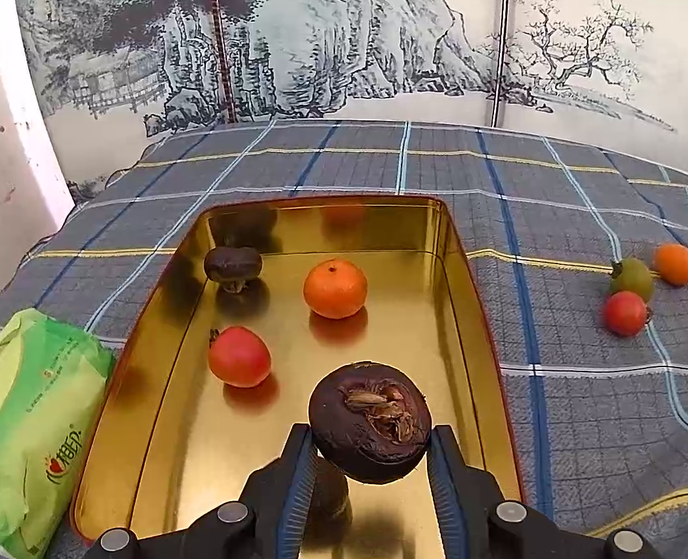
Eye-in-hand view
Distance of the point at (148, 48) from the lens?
61.9 cm
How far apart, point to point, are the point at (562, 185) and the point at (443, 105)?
34.8 cm
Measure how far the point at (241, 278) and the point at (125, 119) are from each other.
69.8 cm
